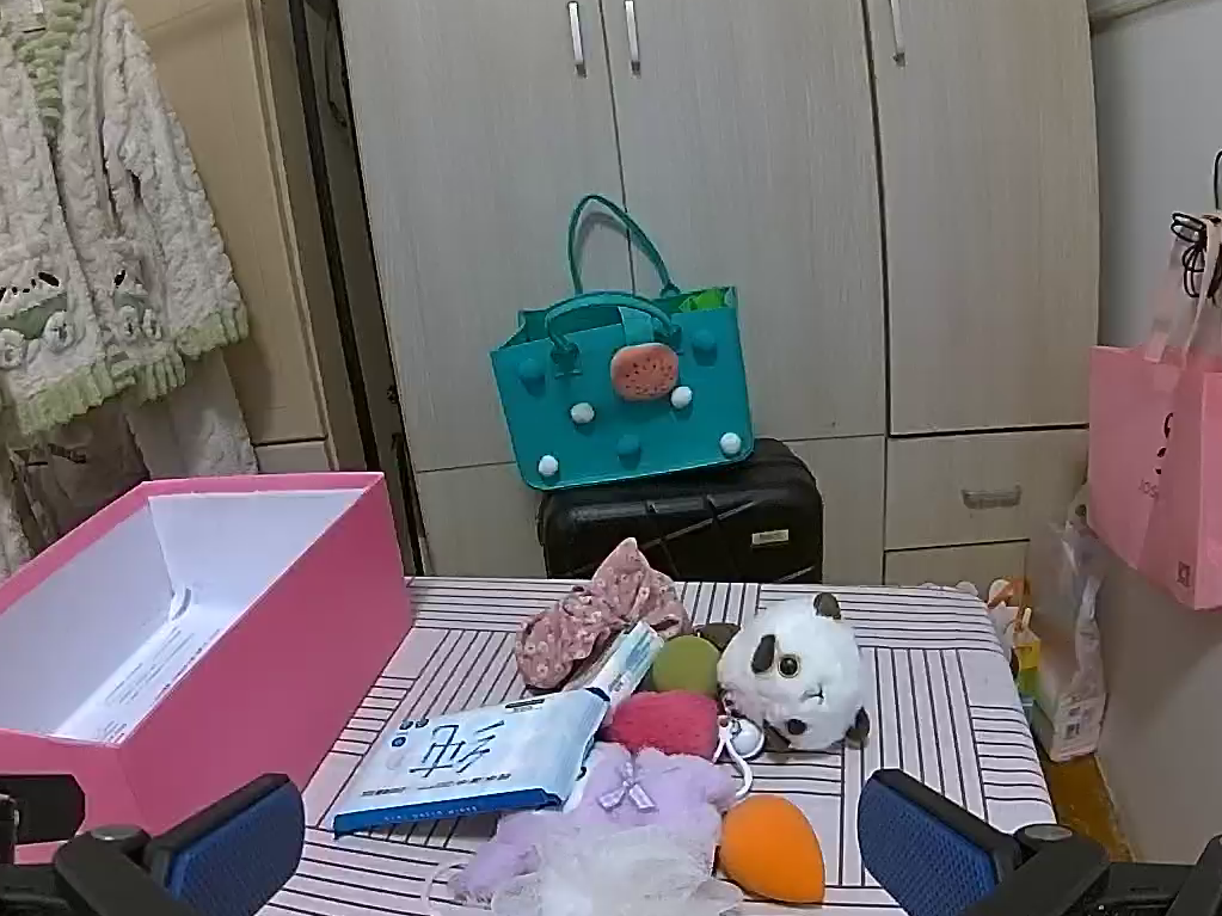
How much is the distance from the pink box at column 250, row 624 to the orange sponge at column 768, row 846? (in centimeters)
roughly 25 cm
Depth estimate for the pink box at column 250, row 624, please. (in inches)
roughly 16 in
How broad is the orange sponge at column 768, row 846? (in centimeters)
roughly 4 cm
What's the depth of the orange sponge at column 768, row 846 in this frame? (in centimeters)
roughly 34 cm
